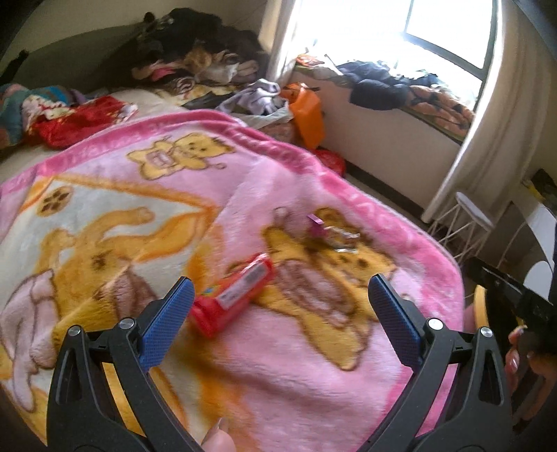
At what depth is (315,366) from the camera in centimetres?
15.2

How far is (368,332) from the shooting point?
0.623 feet

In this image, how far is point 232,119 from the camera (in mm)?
557

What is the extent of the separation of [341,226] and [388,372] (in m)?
0.21

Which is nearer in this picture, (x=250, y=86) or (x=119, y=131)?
(x=119, y=131)

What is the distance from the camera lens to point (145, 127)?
17.80 inches

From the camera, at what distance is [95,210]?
0.23 m

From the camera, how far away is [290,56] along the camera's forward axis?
4.420ft

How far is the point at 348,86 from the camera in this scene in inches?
49.62

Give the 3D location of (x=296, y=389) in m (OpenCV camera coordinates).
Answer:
(0.014, 0.134, 0.131)

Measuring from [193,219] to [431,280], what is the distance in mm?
360

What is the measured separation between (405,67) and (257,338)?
2228 mm

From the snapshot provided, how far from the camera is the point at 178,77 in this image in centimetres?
109.7

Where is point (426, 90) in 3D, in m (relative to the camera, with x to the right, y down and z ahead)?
(0.953, -0.845, 0.942)

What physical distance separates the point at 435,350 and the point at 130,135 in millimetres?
630

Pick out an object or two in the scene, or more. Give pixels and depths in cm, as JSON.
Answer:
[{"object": "red wrapper packet", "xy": [234, 294], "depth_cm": 15.8}, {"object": "crumpled silvery-purple wrapper", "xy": [331, 234], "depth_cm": 28.2}, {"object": "pink bear blanket", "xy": [313, 382], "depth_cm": 13.9}]

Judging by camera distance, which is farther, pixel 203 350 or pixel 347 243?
pixel 347 243

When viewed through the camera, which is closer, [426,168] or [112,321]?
[112,321]
